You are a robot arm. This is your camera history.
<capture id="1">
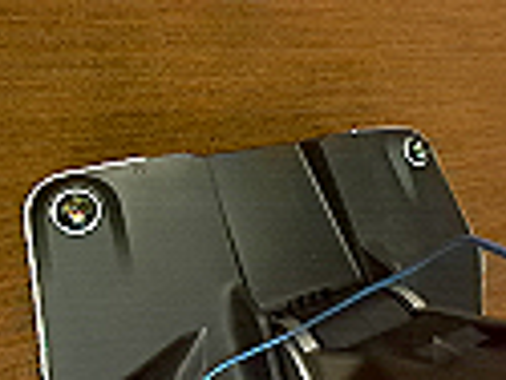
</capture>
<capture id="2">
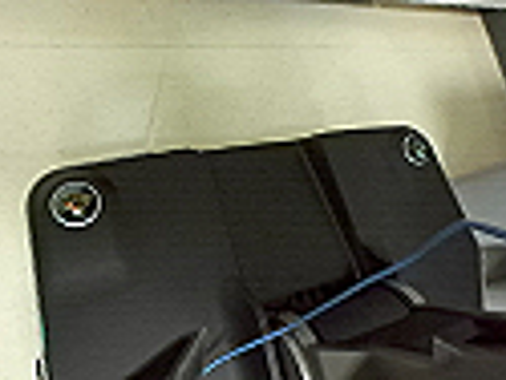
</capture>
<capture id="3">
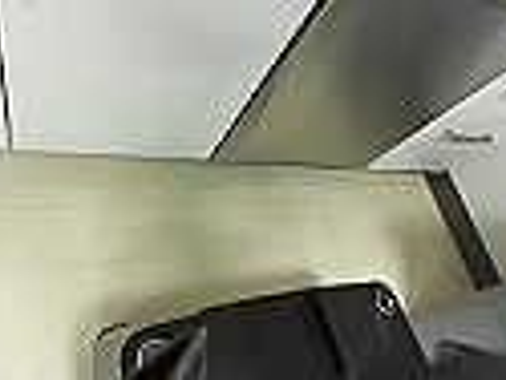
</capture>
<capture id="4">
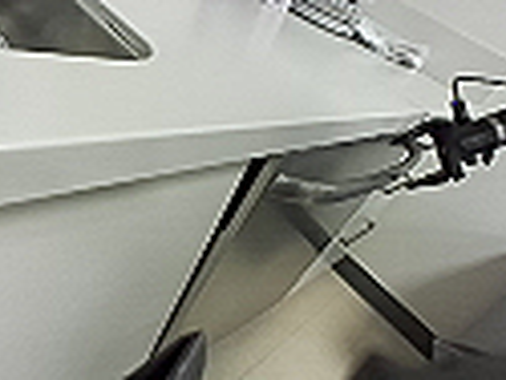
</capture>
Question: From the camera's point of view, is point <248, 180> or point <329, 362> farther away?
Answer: point <329, 362>

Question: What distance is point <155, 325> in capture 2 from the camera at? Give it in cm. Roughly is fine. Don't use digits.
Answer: forty-two centimetres

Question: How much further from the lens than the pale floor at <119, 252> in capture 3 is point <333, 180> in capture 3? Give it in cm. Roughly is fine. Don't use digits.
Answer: forty-eight centimetres

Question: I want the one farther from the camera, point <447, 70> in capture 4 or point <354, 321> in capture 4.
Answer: point <354, 321> in capture 4

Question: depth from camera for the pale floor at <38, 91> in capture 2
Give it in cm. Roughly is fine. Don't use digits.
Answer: seventy-three centimetres

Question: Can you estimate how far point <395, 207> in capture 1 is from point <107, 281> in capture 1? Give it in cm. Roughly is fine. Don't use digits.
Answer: forty-four centimetres

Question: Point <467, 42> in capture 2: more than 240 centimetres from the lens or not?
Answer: nope

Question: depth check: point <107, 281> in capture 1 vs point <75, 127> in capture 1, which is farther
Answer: point <75, 127> in capture 1

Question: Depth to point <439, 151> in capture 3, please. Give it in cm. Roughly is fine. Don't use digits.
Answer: one hundred thirty-four centimetres

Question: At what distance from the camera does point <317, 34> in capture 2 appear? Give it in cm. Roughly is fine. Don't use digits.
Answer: one hundred one centimetres

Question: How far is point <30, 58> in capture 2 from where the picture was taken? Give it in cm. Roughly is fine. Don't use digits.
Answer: seventy-four centimetres

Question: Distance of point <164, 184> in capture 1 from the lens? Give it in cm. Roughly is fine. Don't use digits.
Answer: forty-nine centimetres

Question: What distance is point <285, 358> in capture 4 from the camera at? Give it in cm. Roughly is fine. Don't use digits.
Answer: one hundred twenty-one centimetres

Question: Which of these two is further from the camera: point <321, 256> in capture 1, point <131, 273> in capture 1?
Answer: point <321, 256> in capture 1

